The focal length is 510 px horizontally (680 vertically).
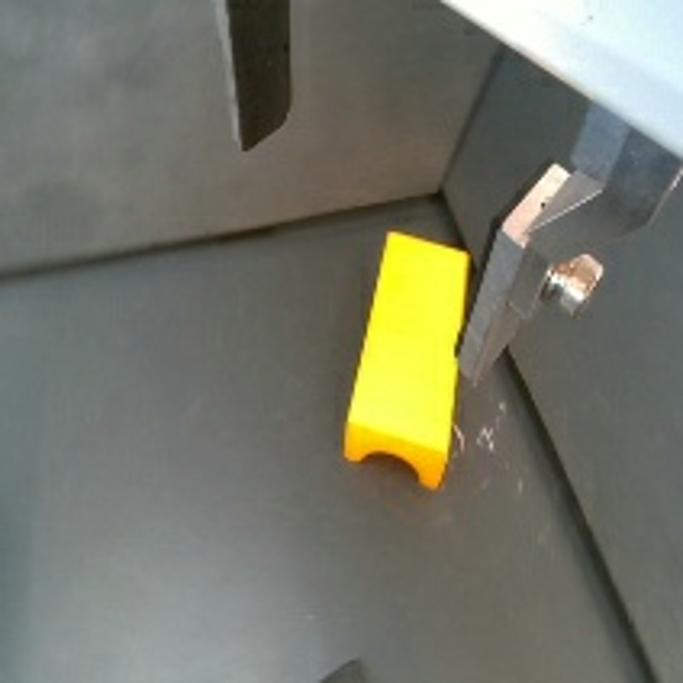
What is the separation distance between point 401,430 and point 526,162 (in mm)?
155

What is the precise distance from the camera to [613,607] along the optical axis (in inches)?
9.11

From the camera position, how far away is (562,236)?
0.100m

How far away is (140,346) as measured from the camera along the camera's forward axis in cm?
28.3

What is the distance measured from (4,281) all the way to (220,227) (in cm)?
13.3

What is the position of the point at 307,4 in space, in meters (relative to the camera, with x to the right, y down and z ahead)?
(-0.021, -0.156, 0.306)

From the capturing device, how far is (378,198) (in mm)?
334

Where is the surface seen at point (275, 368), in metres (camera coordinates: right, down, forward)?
(-0.037, 0.011, 0.281)

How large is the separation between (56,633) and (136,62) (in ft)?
0.759

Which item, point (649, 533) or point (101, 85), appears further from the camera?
point (101, 85)

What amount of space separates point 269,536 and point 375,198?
17.9 cm

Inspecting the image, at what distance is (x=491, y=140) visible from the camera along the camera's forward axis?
32.4cm

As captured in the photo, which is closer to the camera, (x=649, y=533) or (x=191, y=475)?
(x=649, y=533)

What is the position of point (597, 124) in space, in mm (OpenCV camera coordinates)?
(46, -29, 90)

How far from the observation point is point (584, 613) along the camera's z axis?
23.0 centimetres

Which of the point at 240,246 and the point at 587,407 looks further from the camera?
the point at 240,246

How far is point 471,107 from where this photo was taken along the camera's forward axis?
338 mm

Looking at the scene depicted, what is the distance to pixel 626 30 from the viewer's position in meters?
0.065

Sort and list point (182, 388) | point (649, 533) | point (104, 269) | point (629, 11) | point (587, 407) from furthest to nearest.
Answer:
point (104, 269), point (182, 388), point (587, 407), point (649, 533), point (629, 11)

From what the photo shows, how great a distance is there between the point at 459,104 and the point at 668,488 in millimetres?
211

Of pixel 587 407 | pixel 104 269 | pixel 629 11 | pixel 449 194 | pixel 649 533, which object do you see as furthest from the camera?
pixel 449 194

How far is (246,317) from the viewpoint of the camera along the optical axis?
0.297 metres

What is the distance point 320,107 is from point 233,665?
24.0 centimetres
